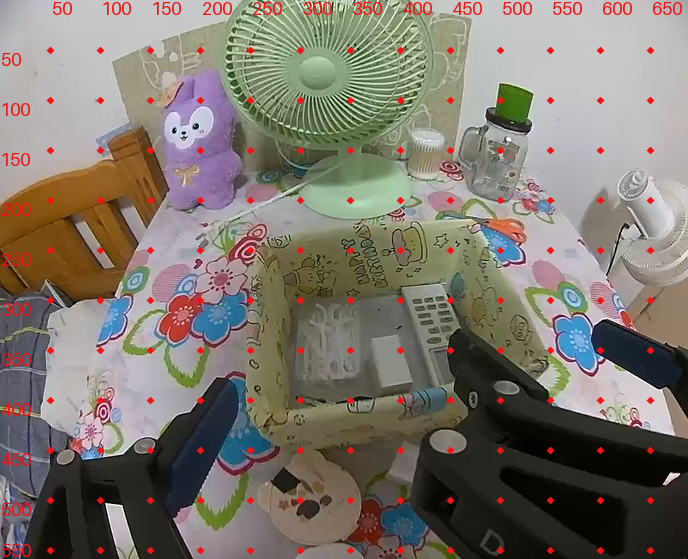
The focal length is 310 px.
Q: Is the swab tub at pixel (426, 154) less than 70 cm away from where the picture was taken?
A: Yep.
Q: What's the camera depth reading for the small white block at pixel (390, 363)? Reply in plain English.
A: Depth: 24.1 cm.
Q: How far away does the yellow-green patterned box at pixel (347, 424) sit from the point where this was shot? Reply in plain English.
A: About 16.4 cm from the camera.
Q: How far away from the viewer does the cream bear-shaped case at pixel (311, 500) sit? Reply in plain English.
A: 19.8 cm or so.
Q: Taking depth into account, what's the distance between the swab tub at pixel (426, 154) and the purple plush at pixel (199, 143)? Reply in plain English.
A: About 35.0 cm.
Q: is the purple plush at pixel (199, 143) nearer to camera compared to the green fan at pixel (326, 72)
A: Nope.
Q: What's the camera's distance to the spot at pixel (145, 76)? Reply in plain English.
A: Approximately 36.8 cm.
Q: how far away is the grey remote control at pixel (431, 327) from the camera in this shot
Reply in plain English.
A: Somewhere near 27.5 cm.
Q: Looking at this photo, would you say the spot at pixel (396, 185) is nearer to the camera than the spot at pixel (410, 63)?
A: Nope.
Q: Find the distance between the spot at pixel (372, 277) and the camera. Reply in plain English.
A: Close to 29.8 cm.
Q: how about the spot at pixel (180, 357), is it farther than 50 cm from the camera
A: Nope.
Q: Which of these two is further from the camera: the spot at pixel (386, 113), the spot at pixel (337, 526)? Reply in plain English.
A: It would be the spot at pixel (386, 113).
